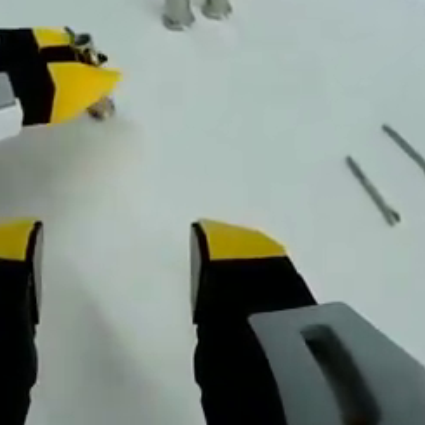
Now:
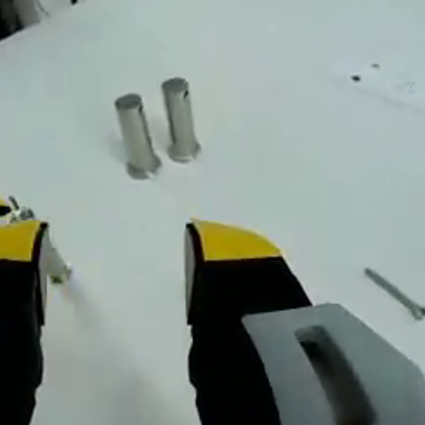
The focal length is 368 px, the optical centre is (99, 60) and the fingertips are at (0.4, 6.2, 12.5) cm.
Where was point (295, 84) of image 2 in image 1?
out of view
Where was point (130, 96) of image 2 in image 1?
out of view
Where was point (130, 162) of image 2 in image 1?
[167, 14]
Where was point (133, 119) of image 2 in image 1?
out of view
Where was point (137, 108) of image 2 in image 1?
out of view
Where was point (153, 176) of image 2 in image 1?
[187, 28]
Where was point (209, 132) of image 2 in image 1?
out of view
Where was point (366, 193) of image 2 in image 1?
[381, 65]
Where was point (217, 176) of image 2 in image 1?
[246, 33]
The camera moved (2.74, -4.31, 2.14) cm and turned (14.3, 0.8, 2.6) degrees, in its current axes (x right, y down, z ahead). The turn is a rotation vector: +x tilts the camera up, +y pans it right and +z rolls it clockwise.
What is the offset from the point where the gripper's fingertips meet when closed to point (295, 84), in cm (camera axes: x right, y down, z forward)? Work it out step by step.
In image 1: out of view, so can't triangulate
Depth ≈ 31.2 cm
Right of the camera ≈ 18.6 cm
Down from the camera ≈ 2.3 cm
Offset = (right, down, depth) − fingertips = (18.6, 2.3, 31.2) − (0.4, 6.2, 12.5) = (18.2, -3.9, 18.7) cm
Would closing now pinch that exact spot? no
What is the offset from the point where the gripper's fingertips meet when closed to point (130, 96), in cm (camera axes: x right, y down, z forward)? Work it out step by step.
In image 1: out of view, so can't triangulate
Depth ≈ 25.2 cm
Right of the camera = (x − centre x) × depth / focal length = (130 − 99) × 25.2 / 368 = 2.1 cm
Down from the camera = (y − centre y) × depth / focal length = (96 − 60) × 25.2 / 368 = 2.5 cm
Offset = (right, down, depth) − fingertips = (2.1, 2.5, 25.2) − (0.4, 6.2, 12.5) = (1.7, -3.7, 12.7) cm
Would closing now pinch that exact spot? no
